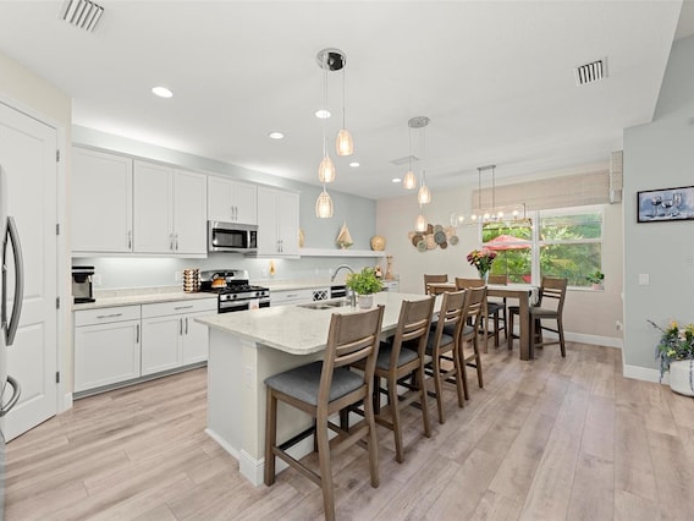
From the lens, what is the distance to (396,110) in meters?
3.05

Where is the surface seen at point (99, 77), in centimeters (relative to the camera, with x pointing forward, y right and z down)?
(246, -188, -138)

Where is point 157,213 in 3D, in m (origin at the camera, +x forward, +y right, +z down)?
(3.66, -2.14, -0.53)

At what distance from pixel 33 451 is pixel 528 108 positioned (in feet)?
15.2

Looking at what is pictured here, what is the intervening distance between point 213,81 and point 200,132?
3.73 feet

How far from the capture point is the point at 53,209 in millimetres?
2606

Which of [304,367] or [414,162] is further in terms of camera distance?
[414,162]

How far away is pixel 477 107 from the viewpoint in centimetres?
300

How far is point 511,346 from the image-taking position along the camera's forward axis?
4.66 meters

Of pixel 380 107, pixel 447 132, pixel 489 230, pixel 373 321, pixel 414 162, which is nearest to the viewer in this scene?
pixel 373 321

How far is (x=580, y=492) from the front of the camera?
182cm

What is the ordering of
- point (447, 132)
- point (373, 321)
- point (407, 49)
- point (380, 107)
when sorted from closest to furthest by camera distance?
point (373, 321), point (407, 49), point (380, 107), point (447, 132)

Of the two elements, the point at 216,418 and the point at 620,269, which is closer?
the point at 216,418

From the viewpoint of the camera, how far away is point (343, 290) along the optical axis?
5746 millimetres

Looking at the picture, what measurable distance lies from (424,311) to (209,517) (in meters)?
1.65

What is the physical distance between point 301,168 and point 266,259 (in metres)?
1.53

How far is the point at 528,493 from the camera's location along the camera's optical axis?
180cm

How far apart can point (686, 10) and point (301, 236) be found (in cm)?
494

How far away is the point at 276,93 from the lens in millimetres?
2727

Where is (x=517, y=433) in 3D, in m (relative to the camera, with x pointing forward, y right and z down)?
(2.41, 1.22, 1.25)

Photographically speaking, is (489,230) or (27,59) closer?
(27,59)

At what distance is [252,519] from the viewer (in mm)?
1600

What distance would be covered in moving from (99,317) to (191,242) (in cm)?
129
